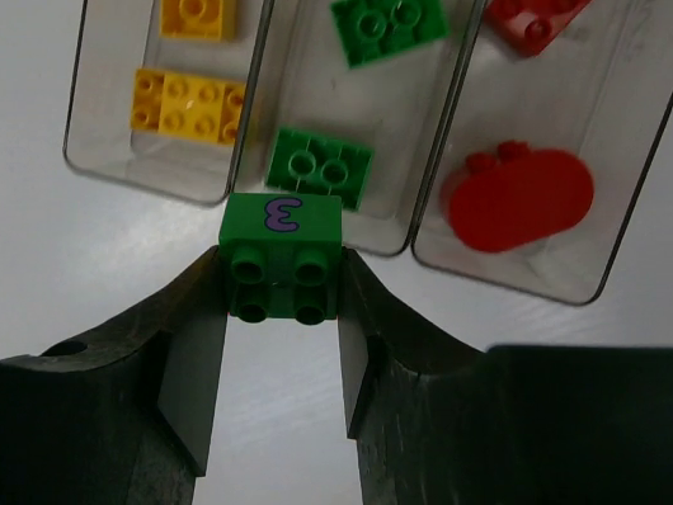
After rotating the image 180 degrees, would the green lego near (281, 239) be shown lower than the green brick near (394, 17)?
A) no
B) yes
A
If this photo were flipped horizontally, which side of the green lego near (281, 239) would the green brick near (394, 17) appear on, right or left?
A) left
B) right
A
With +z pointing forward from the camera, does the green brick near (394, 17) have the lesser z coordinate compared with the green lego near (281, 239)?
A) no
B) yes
A
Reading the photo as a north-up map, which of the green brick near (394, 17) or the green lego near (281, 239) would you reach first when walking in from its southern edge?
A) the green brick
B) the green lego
B
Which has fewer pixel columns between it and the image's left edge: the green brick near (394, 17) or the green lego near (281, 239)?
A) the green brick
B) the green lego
B
